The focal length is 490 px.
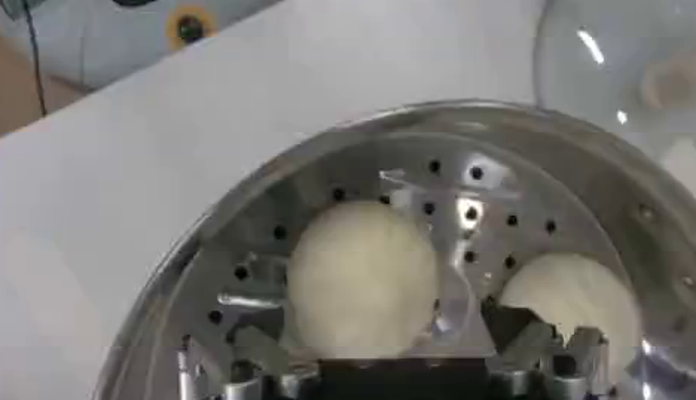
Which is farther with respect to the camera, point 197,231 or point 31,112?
point 31,112

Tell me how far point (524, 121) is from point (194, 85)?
0.280 meters

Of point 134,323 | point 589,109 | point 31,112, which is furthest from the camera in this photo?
point 31,112

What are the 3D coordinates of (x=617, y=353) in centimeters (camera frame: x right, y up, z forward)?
(13.2, -7.5, 23.4)

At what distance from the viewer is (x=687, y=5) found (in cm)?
46.5

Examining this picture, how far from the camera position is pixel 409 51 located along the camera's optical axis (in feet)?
1.395

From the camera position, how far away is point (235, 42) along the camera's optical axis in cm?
40.0

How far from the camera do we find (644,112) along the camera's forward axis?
45.2cm

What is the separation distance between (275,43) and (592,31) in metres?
0.292

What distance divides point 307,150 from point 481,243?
0.131 meters

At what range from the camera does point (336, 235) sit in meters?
0.219

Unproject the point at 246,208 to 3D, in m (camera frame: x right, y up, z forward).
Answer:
(-0.049, -0.004, 0.242)

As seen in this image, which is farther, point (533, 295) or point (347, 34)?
point (347, 34)

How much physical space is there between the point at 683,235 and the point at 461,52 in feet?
0.862

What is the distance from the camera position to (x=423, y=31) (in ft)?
1.402

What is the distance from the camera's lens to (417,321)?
21.9cm

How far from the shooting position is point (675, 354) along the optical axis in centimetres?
25.6

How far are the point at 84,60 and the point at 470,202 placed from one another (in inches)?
32.88

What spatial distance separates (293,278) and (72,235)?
0.237 metres

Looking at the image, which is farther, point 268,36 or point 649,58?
point 649,58

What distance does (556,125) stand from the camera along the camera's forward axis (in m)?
0.200

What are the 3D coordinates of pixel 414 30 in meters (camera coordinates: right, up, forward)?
(0.058, 0.147, 0.426)

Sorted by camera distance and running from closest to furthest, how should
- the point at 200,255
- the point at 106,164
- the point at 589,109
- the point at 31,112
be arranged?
1. the point at 200,255
2. the point at 106,164
3. the point at 589,109
4. the point at 31,112
